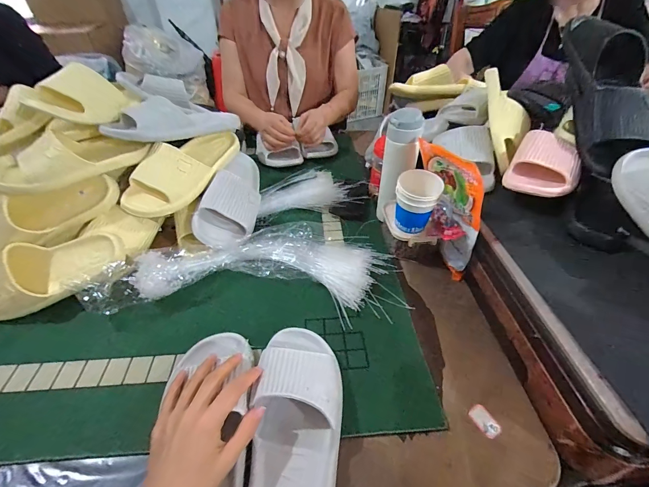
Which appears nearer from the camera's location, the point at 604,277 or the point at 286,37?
the point at 604,277

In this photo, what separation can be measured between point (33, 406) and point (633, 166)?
0.928 metres

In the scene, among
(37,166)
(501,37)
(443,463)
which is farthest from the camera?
(501,37)

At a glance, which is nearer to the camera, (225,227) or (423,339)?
(423,339)

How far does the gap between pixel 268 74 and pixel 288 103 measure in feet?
0.356

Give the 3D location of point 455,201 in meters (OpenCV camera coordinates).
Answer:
(0.219, -0.071, 0.537)

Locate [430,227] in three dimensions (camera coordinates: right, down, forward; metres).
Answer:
(0.193, -0.028, 0.584)

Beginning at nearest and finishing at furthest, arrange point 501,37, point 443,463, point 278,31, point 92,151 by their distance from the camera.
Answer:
point 443,463 → point 92,151 → point 278,31 → point 501,37

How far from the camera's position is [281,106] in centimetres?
108.7

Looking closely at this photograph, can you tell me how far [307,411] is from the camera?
15.36 inches

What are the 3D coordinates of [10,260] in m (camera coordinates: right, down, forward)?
(-0.510, 0.028, 0.522)

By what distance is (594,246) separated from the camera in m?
0.466

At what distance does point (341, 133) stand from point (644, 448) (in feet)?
3.337

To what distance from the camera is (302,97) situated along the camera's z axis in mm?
1084

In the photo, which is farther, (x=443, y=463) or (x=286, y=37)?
(x=286, y=37)

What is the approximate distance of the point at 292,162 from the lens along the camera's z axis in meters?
0.907

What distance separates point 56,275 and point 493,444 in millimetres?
685

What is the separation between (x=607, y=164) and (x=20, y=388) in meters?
0.932

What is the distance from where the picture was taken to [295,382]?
37.6 cm

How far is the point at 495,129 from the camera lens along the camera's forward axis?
0.596 m

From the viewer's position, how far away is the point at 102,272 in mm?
500

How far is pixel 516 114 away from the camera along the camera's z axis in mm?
598

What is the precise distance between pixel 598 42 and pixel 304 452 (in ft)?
2.527
